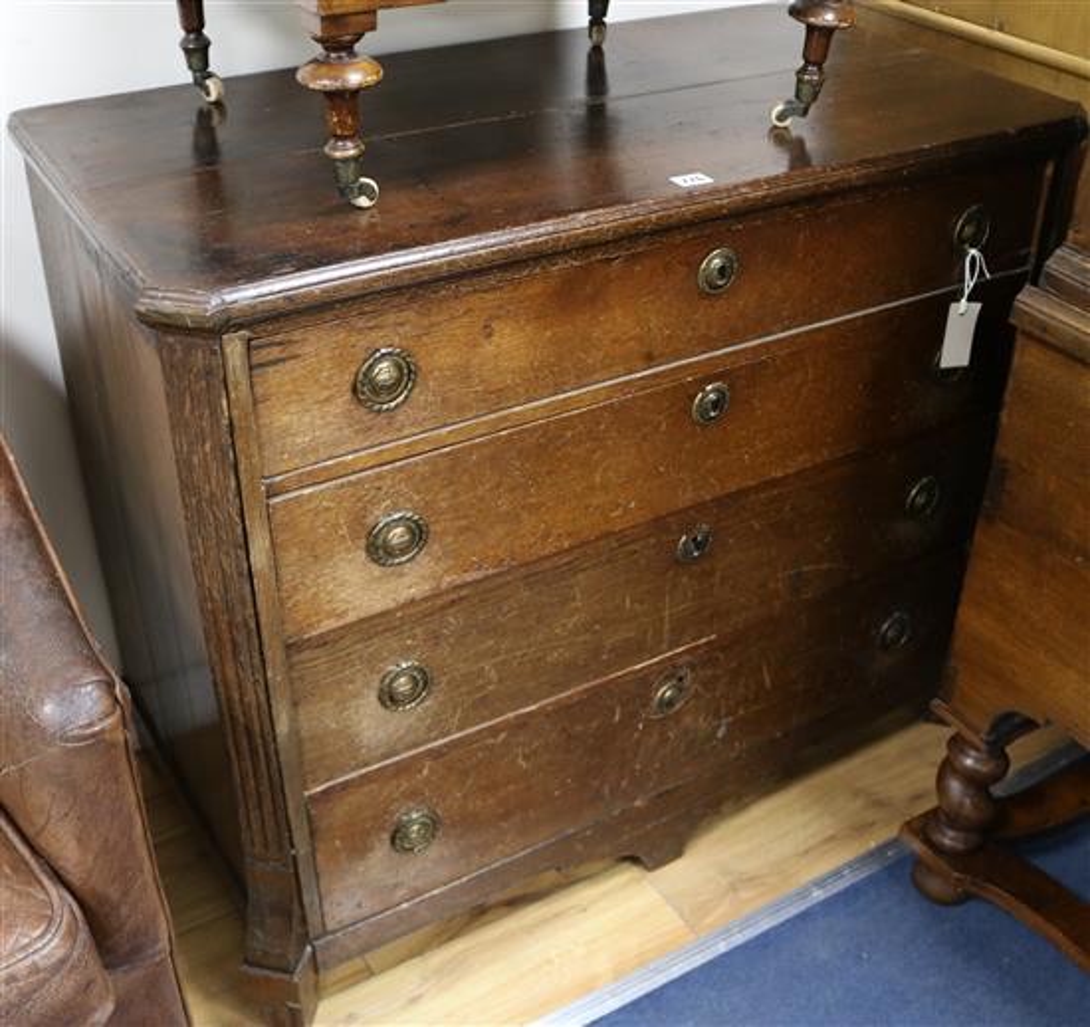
Q: How far apart, point to point, are the price tag string at <972, 276> and the second drawer at <621, 460>?
a. 1.0 feet
b. 1.5 feet
A: b
Q: What is the length of the white paper tag at <960, 336> at its widest or tallest, whichever is longer?
a. 0.1 feet
b. 0.2 feet
A: b
Q: How much distance lies between the third drawer at <623, 603> and the bottom drawer at <625, 738>, point to point?
a. 1.1 feet
b. 0.6 feet
A: b
